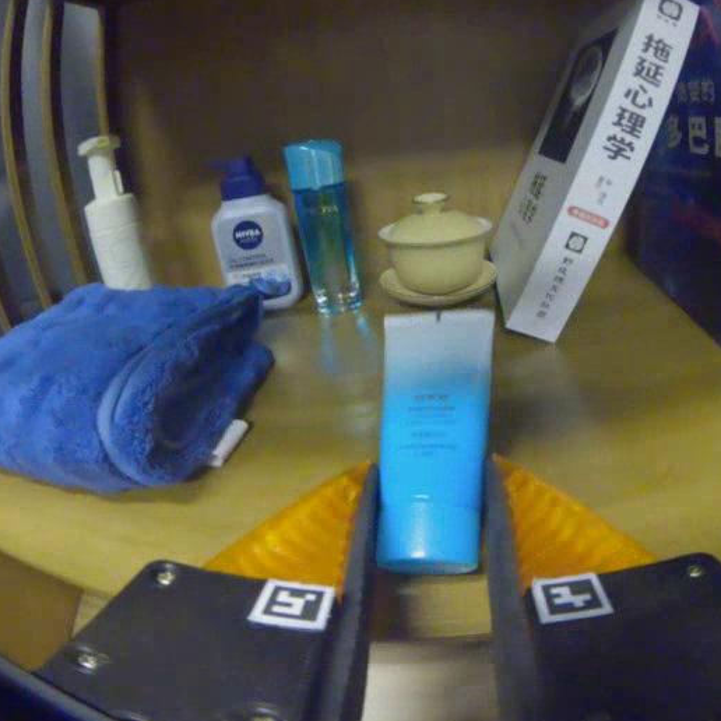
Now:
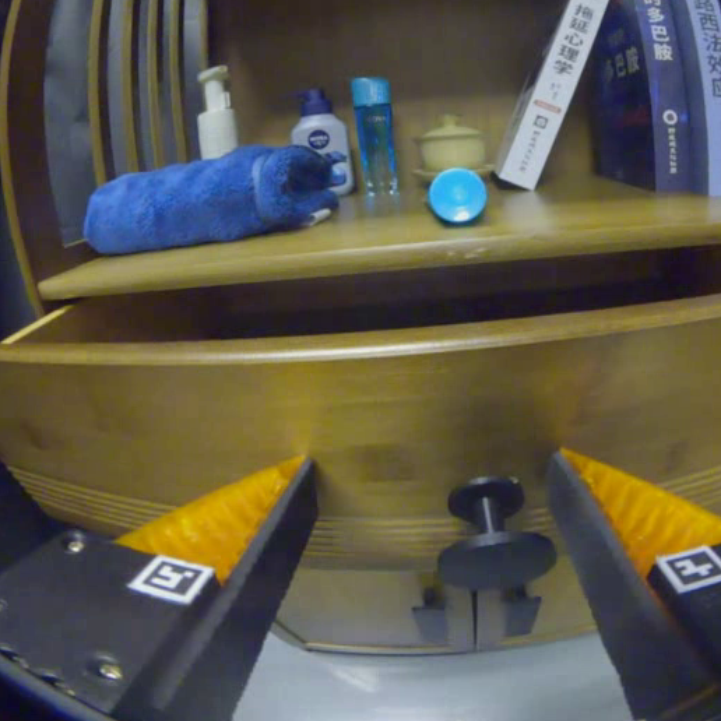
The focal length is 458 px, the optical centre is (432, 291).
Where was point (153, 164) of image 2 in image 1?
[27, 299]
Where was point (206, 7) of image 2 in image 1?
[102, 34]
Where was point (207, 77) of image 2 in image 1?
[90, 150]
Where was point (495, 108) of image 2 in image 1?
[496, 166]
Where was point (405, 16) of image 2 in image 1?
[372, 32]
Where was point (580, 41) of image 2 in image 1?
[648, 100]
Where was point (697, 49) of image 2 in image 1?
out of view
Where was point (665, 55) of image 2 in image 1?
out of view
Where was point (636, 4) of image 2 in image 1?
out of view
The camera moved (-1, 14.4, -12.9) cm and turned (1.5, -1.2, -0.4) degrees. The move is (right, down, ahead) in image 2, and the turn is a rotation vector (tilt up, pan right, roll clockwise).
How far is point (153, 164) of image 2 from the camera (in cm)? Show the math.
Match in image 1: (27, 299)
Lens distortion: too large to triangulate
Depth by eye ~ 35.9 cm
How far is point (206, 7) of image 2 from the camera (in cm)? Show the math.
Match in image 1: (102, 34)
Lens distortion: too large to triangulate
Depth by eye ~ 42.5 cm
